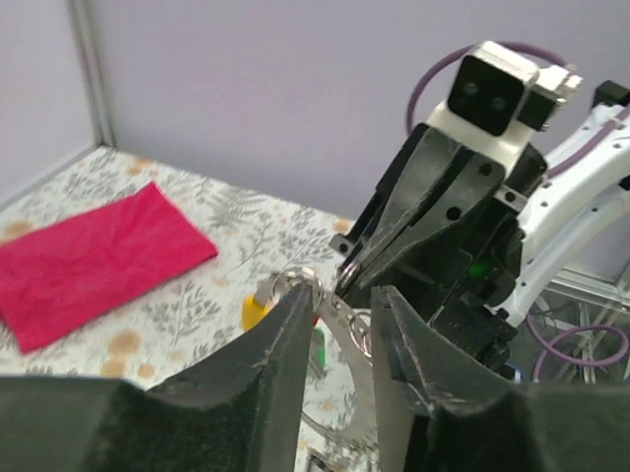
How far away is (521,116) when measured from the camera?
27.1cm

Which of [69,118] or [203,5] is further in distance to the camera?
[69,118]

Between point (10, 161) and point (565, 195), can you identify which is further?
point (10, 161)

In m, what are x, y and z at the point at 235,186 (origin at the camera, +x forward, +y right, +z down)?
(0.925, -0.147, -0.093)

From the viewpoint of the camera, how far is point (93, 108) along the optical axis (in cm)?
97.8

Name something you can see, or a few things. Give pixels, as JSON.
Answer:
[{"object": "yellow tag", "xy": [254, 307]}, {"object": "keyring", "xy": [291, 280]}]

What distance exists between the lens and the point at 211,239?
0.805 m

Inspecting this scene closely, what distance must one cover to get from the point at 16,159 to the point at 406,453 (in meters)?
0.955

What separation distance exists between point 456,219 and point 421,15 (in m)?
0.532

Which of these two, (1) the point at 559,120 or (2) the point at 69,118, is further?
(2) the point at 69,118

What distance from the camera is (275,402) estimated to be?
0.079 meters

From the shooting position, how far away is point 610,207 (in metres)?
0.491

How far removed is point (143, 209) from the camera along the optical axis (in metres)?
0.826

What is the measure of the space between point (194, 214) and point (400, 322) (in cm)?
77.9

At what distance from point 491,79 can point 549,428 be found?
26.6 cm

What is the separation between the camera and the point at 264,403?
70mm

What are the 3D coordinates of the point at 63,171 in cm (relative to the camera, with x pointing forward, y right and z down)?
(91.4, -45.7, -11.7)

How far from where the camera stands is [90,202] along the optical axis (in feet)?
2.798
